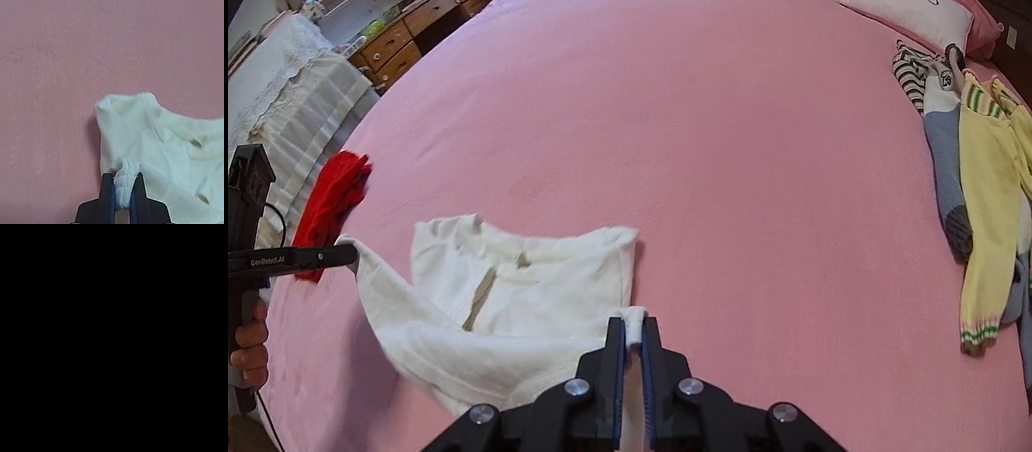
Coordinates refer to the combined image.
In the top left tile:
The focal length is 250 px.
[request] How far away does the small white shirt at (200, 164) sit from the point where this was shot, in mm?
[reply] approx. 251 mm
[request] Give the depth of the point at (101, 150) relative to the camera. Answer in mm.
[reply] approx. 214 mm
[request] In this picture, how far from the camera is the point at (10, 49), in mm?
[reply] approx. 219 mm
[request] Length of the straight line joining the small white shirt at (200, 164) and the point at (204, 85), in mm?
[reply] approx. 104 mm
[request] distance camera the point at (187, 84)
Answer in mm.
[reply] approx. 289 mm
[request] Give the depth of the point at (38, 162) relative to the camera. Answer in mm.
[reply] approx. 200 mm
